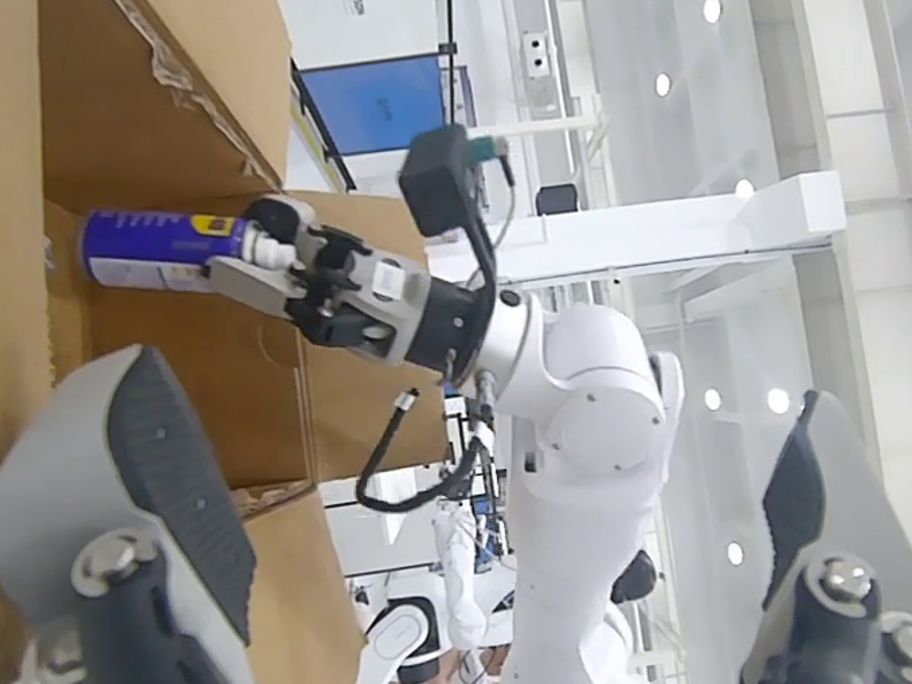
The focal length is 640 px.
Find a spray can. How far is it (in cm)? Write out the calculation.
Position in the image: (125, 246)
Edges: (185, 291), (189, 215)
Span in the image = sqrt((189 - 185)^2 + (291 - 215)^2) = 76 px
Physical span ≈ 4.6 cm
Depth = focal length * physical span / span in the image = 640 * 4.6 / 76 = 38.7 cm
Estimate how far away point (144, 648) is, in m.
0.073
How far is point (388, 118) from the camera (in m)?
4.331
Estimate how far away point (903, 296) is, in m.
4.677
